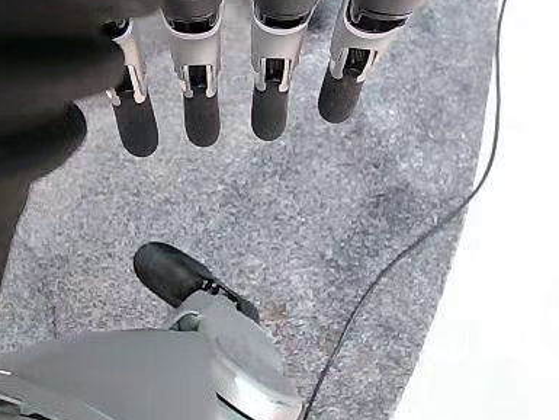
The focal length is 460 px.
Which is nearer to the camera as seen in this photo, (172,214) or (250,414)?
(250,414)

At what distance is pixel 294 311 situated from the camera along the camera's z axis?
66.9 cm

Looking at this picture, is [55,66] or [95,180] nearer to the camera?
[55,66]

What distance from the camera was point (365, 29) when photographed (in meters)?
0.135

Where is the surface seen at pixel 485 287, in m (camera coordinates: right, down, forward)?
(0.316, 0.121, 0.747)

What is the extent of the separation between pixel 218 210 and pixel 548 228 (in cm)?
53.2

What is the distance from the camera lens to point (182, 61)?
0.149 meters

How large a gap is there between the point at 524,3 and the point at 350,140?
16.76 inches

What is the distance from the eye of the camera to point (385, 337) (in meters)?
0.691

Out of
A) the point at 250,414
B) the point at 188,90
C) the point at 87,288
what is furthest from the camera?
the point at 87,288

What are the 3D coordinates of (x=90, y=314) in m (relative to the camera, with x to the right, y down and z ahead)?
(-0.260, 0.145, 0.605)

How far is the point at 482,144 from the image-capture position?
80.0 cm

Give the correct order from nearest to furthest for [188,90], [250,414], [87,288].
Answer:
[188,90] → [250,414] → [87,288]

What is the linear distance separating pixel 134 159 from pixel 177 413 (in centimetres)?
54.1

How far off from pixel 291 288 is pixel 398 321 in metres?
0.169

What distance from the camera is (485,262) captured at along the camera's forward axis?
0.756m

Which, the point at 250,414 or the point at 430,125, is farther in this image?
the point at 430,125

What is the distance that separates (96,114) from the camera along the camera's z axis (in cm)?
66.5

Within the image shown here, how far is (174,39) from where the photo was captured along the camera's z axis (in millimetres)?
139

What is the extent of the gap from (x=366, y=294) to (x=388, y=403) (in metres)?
0.157

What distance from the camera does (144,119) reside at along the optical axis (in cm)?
16.7

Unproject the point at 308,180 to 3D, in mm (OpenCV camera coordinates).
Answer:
(44, -44, 718)

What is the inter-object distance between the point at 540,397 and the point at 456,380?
0.133 metres
